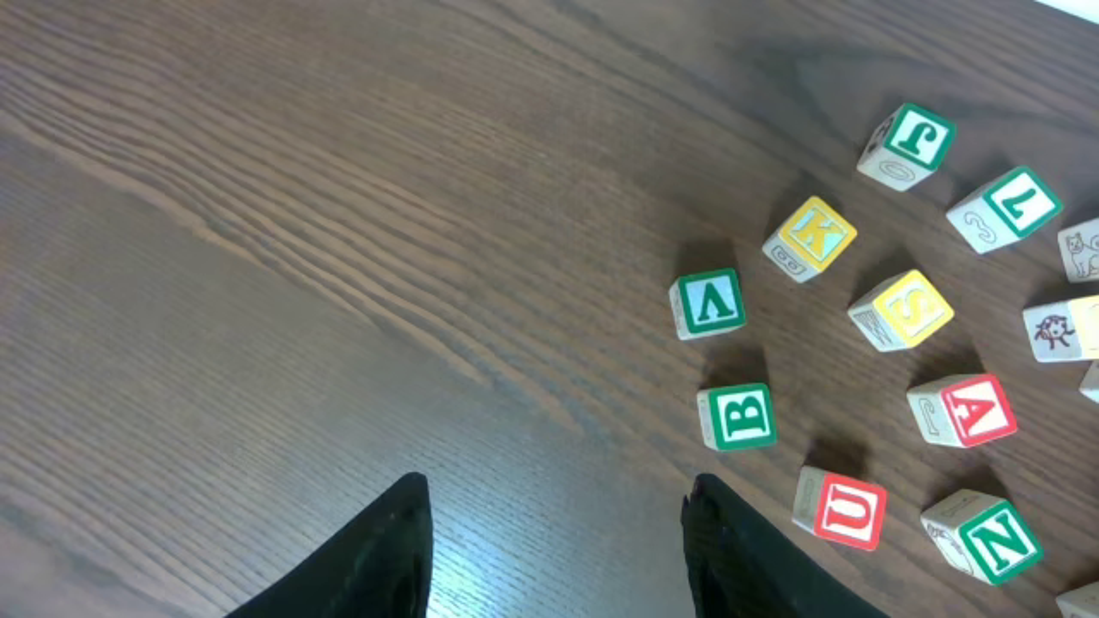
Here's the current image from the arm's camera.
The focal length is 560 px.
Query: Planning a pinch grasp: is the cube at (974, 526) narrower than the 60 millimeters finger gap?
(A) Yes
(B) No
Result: A
